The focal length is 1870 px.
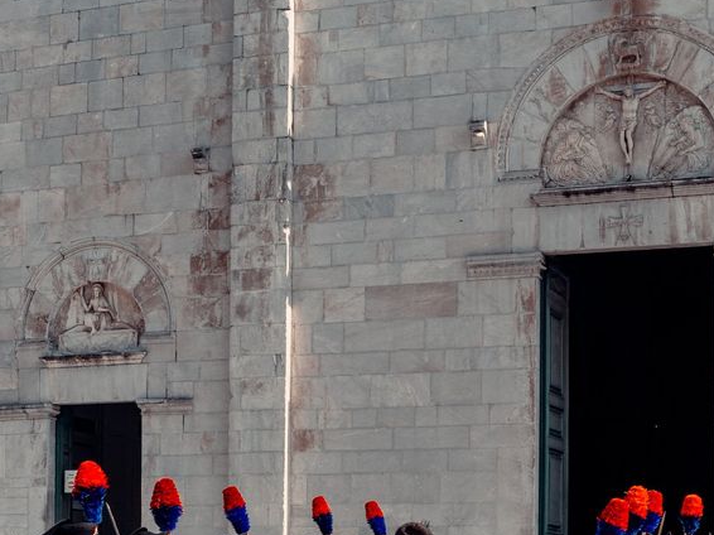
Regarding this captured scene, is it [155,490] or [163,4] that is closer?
[155,490]

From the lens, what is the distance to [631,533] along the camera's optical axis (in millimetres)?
13868

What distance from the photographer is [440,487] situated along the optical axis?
19931 mm

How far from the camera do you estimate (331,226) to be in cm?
2089

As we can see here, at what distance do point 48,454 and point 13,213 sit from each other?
9.90 feet

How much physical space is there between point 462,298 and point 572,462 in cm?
375

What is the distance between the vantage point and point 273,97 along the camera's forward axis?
836 inches

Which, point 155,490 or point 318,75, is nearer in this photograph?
point 155,490

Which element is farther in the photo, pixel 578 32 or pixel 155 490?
pixel 578 32

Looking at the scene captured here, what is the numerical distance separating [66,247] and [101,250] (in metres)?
0.48

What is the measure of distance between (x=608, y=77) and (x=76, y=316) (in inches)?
280

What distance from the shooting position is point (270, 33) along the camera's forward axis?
21351mm

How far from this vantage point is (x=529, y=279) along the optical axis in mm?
19717

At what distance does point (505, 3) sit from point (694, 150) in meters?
2.69

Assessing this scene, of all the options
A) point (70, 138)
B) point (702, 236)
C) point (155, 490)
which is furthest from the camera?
point (70, 138)

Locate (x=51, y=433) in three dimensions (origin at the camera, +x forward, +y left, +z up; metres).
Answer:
(22.30, 3.66, -1.98)

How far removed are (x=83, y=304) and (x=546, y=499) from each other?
20.5 feet

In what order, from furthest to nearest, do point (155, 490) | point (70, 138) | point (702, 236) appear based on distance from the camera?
point (70, 138) > point (702, 236) > point (155, 490)

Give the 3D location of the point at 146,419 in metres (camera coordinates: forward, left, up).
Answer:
(21.72, 2.44, -1.77)

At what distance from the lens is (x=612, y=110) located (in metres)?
19.7

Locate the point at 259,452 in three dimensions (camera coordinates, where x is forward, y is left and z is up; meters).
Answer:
(20.73, 1.09, -2.05)

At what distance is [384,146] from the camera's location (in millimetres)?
20736

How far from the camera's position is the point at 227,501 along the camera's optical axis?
629 inches
